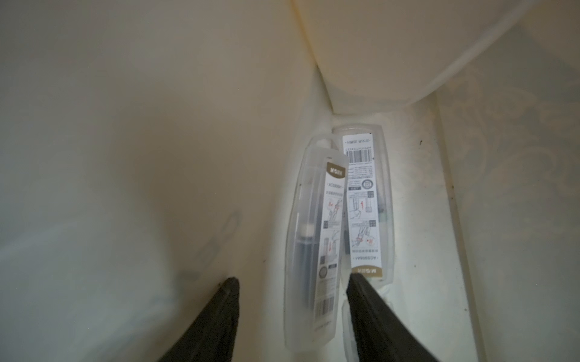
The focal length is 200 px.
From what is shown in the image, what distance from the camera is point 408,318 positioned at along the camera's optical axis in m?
0.164

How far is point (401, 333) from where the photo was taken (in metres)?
0.063

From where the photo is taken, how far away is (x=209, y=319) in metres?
0.069

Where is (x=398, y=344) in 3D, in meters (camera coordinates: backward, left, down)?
(-0.059, -0.031, 0.045)

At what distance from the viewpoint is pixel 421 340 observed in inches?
6.37

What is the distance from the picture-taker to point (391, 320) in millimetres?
67

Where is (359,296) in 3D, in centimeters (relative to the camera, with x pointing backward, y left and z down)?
(-8.2, -2.8, 4.4)

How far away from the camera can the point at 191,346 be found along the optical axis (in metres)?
0.059

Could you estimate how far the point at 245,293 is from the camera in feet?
0.348

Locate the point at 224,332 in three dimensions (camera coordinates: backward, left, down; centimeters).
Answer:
(-7.9, 2.6, 5.6)

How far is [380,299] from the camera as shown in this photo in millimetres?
76

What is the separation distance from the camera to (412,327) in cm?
16.3
